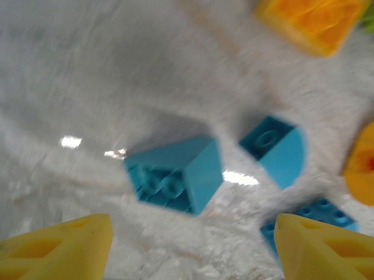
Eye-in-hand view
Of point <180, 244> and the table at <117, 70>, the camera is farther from point <180, 244>.
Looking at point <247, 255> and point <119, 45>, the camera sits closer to point <119, 45>.
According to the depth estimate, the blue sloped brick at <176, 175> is 126 millimeters from the camera.
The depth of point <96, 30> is 122 millimeters.
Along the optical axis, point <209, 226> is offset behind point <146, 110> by 39 millimeters.
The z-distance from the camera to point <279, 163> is 135 millimeters.
